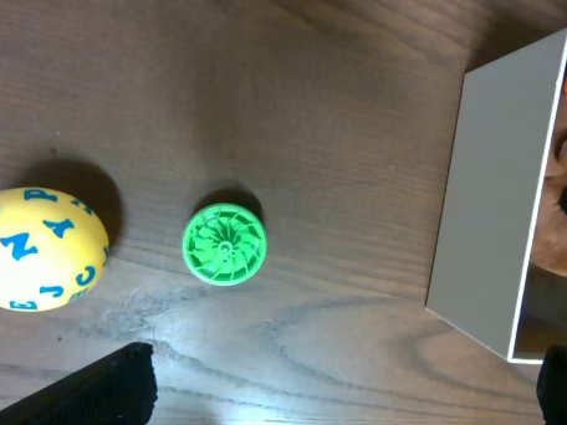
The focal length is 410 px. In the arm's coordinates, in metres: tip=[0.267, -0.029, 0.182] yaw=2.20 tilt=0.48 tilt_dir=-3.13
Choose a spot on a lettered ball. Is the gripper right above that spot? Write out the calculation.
Lettered ball: at (30, 237)
Where the gripper would land: (262, 258)
Error right in the image ~ -0.112 m
Error up in the image ~ 0.019 m
Image right, in the arm's axes = (cos(yaw), sin(yaw)) = (cos(2.20), sin(2.20)) = (-0.589, 0.808)
Image up, in the arm's axes = (-sin(yaw), cos(yaw)) = (-0.808, -0.589)
Move = error right * image right + error up * image up = -0.112 * (-0.589, 0.808) + 0.019 * (-0.808, -0.589) = (0.051, -0.102) m
New position = tip + move = (0.267, -0.029) + (0.051, -0.102) = (0.318, -0.131) m
Length of the move = sqrt(0.051**2 + (-0.102)**2) = 0.114 m
Lined up (within 0.02 m)? 0.114 >= 0.02, so no
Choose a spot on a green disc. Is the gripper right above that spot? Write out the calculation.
Green disc: at (223, 244)
Where the gripper would land: (262, 258)
Error right in the image ~ -0.024 m
Error up in the image ~ 0.010 m
Image right, in the arm's axes = (cos(yaw), sin(yaw)) = (cos(2.20), sin(2.20)) = (-0.589, 0.808)
Image up, in the arm's axes = (-sin(yaw), cos(yaw)) = (-0.808, -0.589)
Move = error right * image right + error up * image up = -0.024 * (-0.589, 0.808) + 0.010 * (-0.808, -0.589) = (0.006, -0.025) m
New position = tip + move = (0.267, -0.029) + (0.006, -0.025) = (0.273, -0.054) m
Length of the move = sqrt(0.006**2 + (-0.025)**2) = 0.026 m
Lined up (within 0.02 m)? 0.026 >= 0.02, so no
